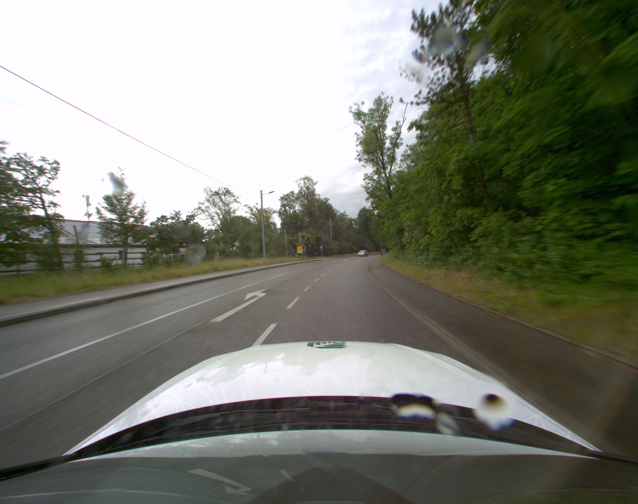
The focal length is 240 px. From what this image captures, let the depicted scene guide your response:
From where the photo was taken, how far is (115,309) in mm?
6538

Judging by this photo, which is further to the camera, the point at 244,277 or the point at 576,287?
the point at 244,277

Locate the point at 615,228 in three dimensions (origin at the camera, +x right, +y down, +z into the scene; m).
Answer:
(5.60, -0.43, 4.58)

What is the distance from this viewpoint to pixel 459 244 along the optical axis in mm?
9349

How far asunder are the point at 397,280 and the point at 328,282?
3.20m

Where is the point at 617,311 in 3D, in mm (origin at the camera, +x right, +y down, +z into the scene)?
(3972, 817, 3222)

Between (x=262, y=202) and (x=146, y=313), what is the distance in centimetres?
2535

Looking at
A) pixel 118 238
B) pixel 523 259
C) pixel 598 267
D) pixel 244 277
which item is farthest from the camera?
pixel 118 238

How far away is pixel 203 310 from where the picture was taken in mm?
6277

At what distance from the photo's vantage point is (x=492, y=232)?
6684mm

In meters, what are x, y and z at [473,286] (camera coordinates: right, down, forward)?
(3.97, 0.93, 6.32)

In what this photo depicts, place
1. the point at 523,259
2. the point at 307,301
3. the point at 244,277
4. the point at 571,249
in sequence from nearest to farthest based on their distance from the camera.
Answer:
the point at 571,249, the point at 523,259, the point at 307,301, the point at 244,277

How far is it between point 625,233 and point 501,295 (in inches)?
90.2

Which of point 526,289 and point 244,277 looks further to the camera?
point 244,277

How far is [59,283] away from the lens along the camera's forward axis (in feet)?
33.3

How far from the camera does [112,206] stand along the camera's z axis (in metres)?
17.7

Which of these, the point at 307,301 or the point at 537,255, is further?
the point at 307,301

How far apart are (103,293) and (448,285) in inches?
475

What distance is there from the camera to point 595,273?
4.03 metres

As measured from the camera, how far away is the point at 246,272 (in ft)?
57.9

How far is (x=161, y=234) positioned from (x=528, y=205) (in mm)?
46891

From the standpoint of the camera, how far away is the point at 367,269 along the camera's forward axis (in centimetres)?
2020

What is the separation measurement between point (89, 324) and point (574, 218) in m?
10.4
